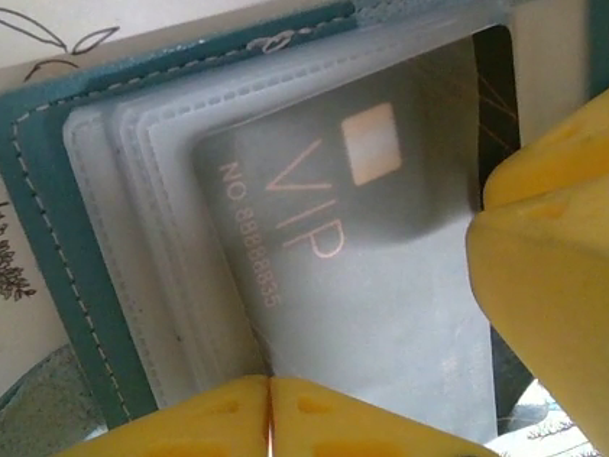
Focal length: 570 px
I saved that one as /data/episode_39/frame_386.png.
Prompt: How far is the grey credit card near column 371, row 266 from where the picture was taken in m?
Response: 0.096

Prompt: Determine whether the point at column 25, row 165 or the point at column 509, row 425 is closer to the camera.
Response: point at column 25, row 165

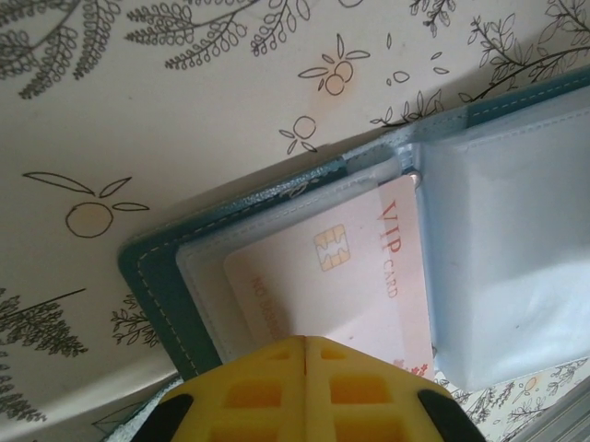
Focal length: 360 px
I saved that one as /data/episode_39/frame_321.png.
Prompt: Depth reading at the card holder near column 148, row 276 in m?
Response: 0.082

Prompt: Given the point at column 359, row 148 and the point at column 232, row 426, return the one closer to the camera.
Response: point at column 232, row 426

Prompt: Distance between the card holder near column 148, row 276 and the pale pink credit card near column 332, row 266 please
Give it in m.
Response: 0.045

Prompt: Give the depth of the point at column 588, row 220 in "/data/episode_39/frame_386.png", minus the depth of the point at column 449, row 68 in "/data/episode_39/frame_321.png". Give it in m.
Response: -0.036

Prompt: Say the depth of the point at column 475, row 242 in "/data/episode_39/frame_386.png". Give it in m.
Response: 0.082

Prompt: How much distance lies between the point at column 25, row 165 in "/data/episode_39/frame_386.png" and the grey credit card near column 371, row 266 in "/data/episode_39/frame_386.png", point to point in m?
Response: 0.056

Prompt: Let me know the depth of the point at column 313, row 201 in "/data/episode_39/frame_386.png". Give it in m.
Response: 0.088

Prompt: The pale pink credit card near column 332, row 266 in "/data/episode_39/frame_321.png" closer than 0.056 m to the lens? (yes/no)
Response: No

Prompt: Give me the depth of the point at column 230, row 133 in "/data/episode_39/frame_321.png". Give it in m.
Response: 0.081

